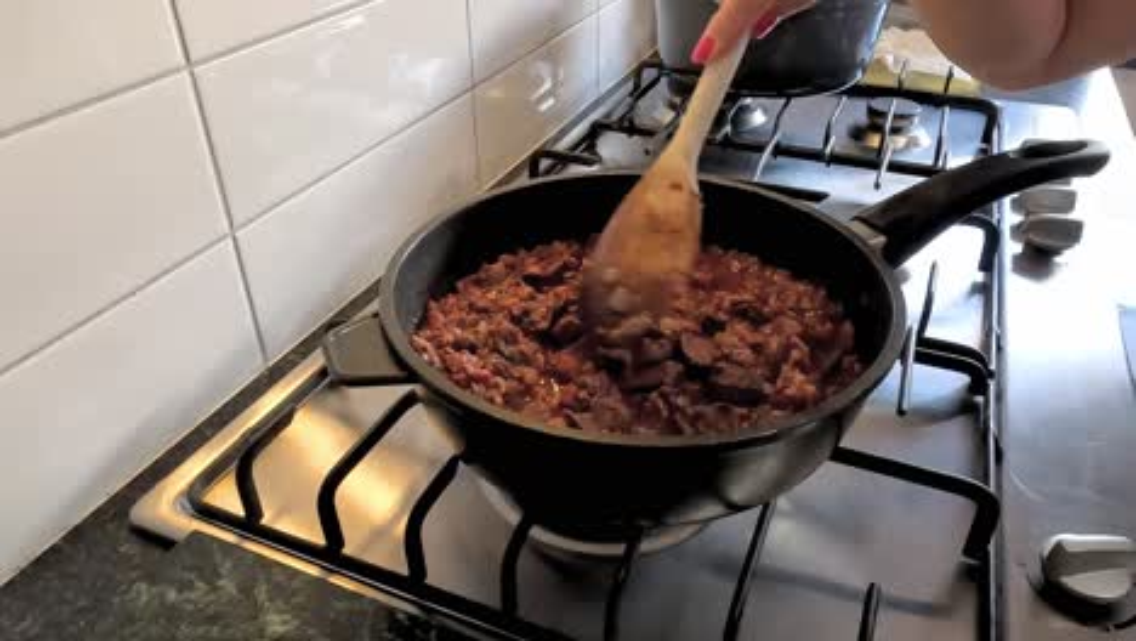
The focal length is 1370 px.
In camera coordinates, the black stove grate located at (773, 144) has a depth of 110.2 centimetres.
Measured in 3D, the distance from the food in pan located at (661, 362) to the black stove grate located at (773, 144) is 40.5 centimetres.
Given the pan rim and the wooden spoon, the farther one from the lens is the wooden spoon.
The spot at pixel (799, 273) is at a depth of 85.1 centimetres.
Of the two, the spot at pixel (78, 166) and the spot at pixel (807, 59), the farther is the spot at pixel (807, 59).
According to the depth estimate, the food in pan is 75.0 centimetres from the camera.
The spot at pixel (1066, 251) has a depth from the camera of 97.0 centimetres.
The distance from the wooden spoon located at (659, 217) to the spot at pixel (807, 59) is 34.8 centimetres.
